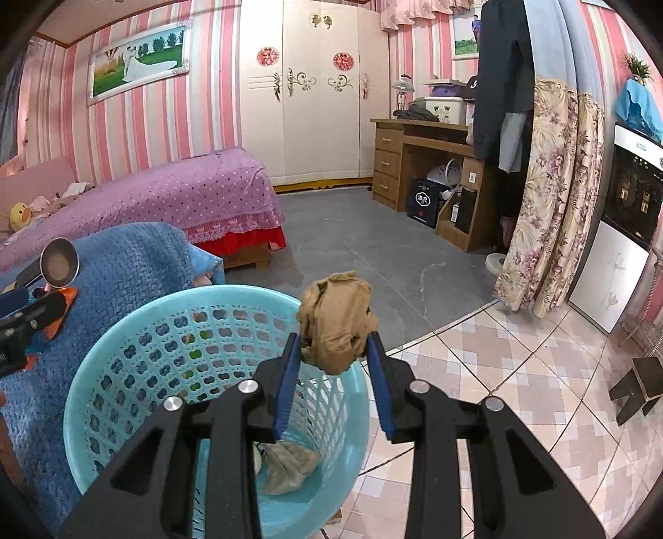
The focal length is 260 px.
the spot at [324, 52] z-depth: 1.82 m
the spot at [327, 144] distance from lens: 2.36 m
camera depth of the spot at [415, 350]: 0.80 m
